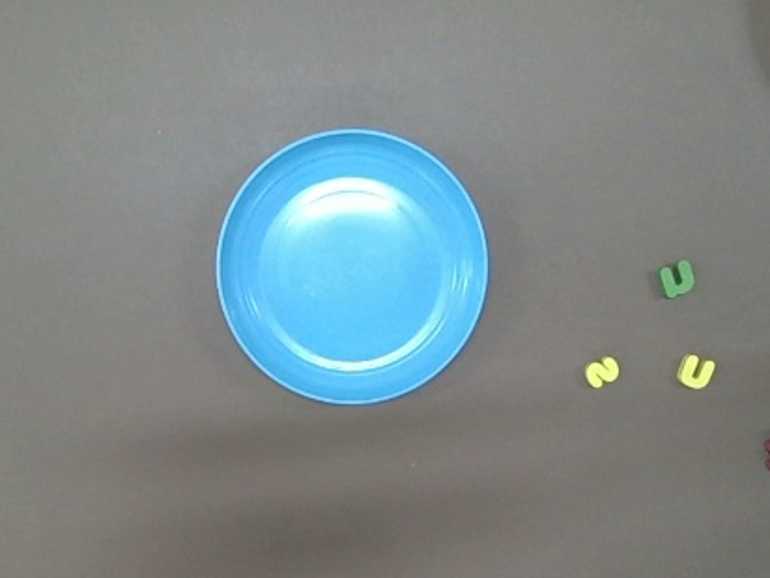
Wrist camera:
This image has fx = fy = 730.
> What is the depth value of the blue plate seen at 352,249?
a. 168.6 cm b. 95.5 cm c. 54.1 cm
c.
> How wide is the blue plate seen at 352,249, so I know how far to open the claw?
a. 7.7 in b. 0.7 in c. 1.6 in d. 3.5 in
a.
